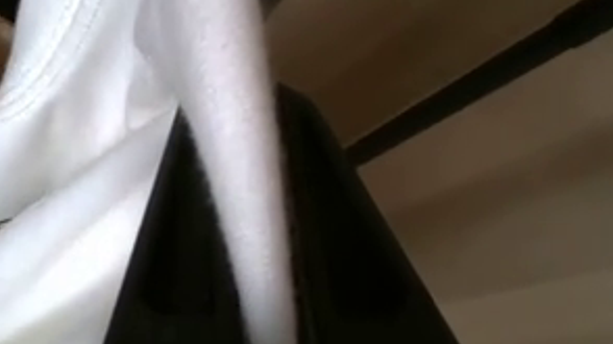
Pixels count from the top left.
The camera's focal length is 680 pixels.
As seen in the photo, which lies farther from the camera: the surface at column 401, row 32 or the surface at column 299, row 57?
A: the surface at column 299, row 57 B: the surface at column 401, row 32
A
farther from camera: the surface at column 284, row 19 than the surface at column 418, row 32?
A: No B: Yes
B
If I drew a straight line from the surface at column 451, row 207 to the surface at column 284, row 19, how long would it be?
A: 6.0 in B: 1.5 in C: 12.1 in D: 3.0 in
C
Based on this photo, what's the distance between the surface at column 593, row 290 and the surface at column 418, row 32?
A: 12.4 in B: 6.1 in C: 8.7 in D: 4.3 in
A
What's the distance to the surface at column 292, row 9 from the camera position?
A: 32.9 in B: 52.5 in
A
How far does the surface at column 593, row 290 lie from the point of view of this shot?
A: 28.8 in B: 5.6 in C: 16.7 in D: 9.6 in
A
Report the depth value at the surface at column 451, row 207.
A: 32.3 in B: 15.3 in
A
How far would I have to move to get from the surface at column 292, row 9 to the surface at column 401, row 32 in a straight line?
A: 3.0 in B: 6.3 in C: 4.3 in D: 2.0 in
B
